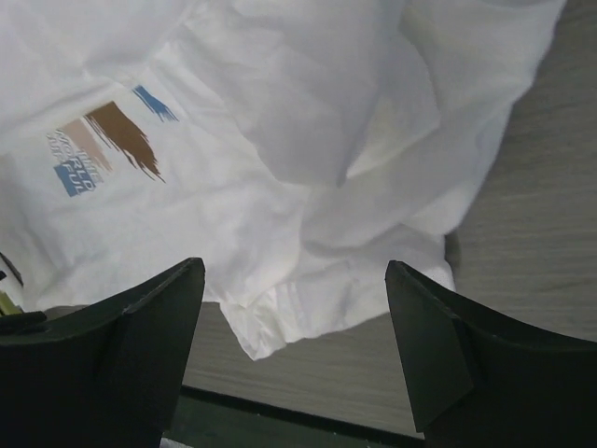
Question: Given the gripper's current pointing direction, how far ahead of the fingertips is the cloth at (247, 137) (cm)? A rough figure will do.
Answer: 11

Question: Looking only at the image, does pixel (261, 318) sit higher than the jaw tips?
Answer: no

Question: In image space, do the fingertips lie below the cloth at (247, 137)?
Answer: yes

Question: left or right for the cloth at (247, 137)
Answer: left

